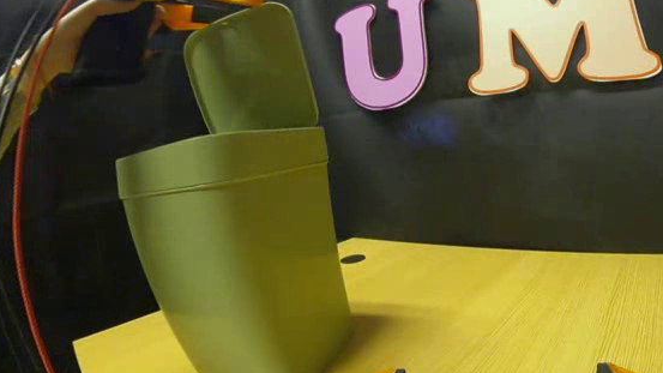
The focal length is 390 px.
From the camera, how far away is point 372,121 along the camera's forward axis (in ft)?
3.043

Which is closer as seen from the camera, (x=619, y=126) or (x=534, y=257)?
(x=619, y=126)

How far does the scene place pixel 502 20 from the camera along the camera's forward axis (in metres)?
0.648

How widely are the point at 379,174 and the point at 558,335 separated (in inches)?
24.82

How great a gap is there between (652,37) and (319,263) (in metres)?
0.674

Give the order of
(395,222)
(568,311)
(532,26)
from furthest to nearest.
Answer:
(395,222), (532,26), (568,311)

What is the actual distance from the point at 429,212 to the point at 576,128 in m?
0.391

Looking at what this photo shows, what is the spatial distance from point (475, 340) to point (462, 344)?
2.1 centimetres

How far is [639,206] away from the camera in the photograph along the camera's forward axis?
0.510 m

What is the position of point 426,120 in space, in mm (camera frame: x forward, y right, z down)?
(814, 202, -164)

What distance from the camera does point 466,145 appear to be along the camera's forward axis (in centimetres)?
75.2

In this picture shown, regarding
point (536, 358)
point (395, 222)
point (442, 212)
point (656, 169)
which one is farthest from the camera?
point (395, 222)

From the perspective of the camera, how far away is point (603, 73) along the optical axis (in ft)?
1.715

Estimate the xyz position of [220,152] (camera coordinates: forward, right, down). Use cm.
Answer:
(32.8, -10.3, -3.3)

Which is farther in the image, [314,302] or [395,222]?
[395,222]

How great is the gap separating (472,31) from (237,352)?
2.467ft

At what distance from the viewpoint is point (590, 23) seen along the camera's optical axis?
523 mm

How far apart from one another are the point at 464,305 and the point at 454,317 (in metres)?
0.039

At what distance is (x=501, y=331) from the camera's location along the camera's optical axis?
1.386ft

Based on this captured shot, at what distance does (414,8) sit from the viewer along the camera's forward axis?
79.1 centimetres

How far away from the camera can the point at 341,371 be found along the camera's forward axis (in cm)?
41.4

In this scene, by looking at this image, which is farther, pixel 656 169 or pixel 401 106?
pixel 401 106

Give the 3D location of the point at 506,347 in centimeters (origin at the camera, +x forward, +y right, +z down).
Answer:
(38.4, 19.2, 22.0)
